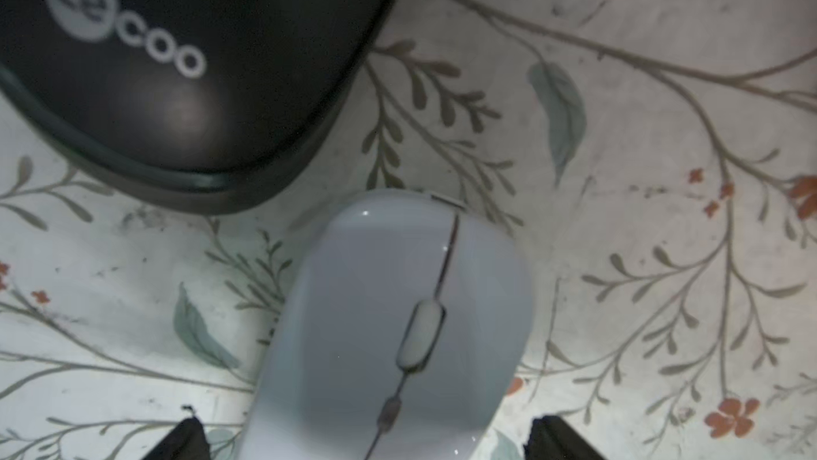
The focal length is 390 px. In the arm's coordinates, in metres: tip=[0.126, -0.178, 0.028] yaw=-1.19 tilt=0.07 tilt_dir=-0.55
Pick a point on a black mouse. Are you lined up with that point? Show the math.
Black mouse: pixel (171, 20)
Going straight down, the gripper lands at: (364, 436)
Error right in the image ≈ -0.025 m
Error up in the image ≈ 0.086 m
Image right, in the arm's axes = (cos(yaw), sin(yaw)) = (cos(-1.19), sin(-1.19)) = (0.372, -0.928)
Image up, in the arm's axes = (-sin(yaw), cos(yaw)) = (0.928, 0.372)
Move = error right × image right + error up × image up = -0.025 × (0.372, -0.928) + 0.086 × (0.928, 0.372) = (0.071, 0.055) m
Target = tip + move = (0.126, -0.178) + (0.071, 0.055) = (0.197, -0.123) m
Distance to move = √(0.071² + 0.055²) = 0.090 m
Lined up (within 0.02 m)? 0.090 ≥ 0.02, so no
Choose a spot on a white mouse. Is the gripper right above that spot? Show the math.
White mouse: pixel (387, 362)
Going straight down, the gripper lands at: (364, 436)
Error right in the image ≈ 0.004 m
Error up in the image ≈ 0.027 m
Image right, in the arm's axes = (cos(yaw), sin(yaw)) = (cos(-1.19), sin(-1.19)) = (0.372, -0.928)
Image up, in the arm's axes = (-sin(yaw), cos(yaw)) = (0.928, 0.372)
Move = error right × image right + error up × image up = 0.004 × (0.372, -0.928) + 0.027 × (0.928, 0.372) = (0.027, 0.006) m
Target = tip + move = (0.126, -0.178) + (0.027, 0.006) = (0.153, -0.172) m
Distance to move = √(0.027² + 0.006²) = 0.028 m
Lined up (within 0.02 m)? 0.028 ≥ 0.02, so no
